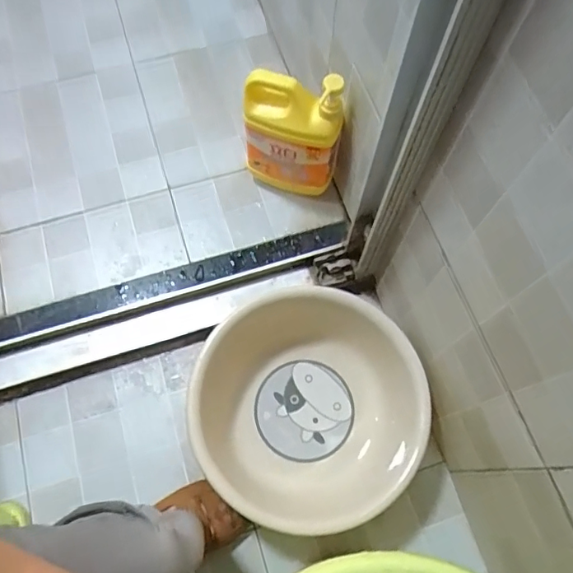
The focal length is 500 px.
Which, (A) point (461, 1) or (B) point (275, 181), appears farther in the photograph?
(B) point (275, 181)

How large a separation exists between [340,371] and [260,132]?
385 mm

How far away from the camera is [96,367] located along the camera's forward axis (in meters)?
0.768

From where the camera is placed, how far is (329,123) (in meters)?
0.718

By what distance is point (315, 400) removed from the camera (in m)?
0.770

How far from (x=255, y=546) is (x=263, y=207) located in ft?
1.727

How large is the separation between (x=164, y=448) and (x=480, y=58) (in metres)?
0.633

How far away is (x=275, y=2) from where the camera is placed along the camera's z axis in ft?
3.164

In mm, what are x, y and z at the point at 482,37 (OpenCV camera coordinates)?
(150, -191, 380)

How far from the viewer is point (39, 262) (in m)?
0.848

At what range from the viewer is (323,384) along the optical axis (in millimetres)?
774

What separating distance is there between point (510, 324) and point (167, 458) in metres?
0.508

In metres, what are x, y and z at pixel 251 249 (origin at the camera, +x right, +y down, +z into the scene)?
(-0.058, -0.063, 0.829)

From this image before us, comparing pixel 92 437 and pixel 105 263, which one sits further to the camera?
pixel 105 263

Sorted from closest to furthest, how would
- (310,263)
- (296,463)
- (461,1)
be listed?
(461,1) < (296,463) < (310,263)

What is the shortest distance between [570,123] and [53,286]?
78.8cm

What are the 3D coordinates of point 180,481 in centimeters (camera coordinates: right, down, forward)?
(-15.2, 28.0, 71.3)

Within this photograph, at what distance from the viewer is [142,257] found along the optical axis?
2.811ft

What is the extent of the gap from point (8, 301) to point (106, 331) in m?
0.207

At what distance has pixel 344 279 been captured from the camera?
0.795 metres

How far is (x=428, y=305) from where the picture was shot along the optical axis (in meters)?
0.645

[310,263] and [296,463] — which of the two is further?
[310,263]

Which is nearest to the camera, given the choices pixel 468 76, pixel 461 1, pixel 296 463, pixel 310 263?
pixel 461 1
